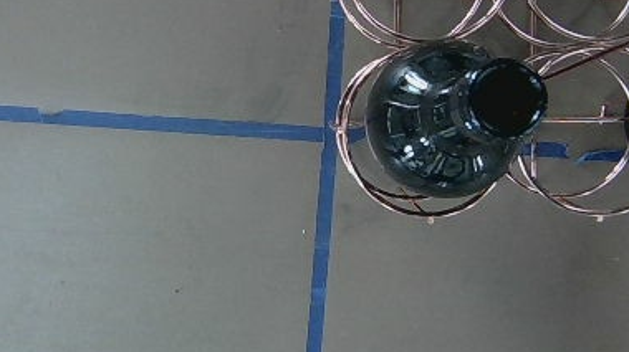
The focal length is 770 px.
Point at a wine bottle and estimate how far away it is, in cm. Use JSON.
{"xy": [454, 113], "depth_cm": 27.0}
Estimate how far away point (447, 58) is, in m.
0.34
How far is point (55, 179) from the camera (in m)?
0.50
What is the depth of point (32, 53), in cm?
49.6
